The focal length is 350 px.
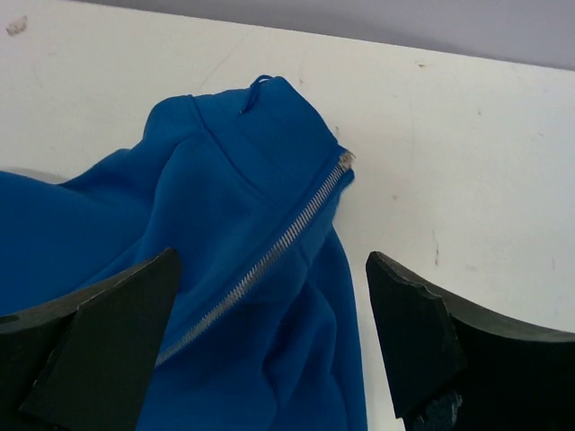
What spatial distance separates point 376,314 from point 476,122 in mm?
315

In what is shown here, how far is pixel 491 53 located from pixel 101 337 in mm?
457

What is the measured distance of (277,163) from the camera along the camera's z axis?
252mm

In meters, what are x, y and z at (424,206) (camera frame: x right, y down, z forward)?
(0.137, -0.014, 0.351)

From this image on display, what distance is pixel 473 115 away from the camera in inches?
14.58

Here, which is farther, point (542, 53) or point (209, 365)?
point (542, 53)

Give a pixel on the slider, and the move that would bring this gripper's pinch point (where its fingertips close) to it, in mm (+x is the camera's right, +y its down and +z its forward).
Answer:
[344, 160], offset (47, -60, 102)

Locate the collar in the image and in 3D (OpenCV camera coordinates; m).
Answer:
[260,117], at (-0.020, -0.078, 0.265)

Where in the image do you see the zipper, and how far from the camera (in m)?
(290, 233), 0.238 m

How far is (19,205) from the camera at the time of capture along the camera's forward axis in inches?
12.98

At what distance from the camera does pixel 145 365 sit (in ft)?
0.384

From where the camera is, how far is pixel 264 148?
0.256m

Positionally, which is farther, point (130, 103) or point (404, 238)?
point (130, 103)

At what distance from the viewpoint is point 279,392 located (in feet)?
0.883

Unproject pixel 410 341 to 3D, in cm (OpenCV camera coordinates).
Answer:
(3.6, 3.5, 10.2)

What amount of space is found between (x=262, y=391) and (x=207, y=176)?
0.165 metres

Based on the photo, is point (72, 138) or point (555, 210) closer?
point (555, 210)

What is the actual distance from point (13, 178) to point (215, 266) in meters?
0.259

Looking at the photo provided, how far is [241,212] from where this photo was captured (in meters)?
0.245

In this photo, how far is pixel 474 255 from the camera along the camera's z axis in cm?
33.6
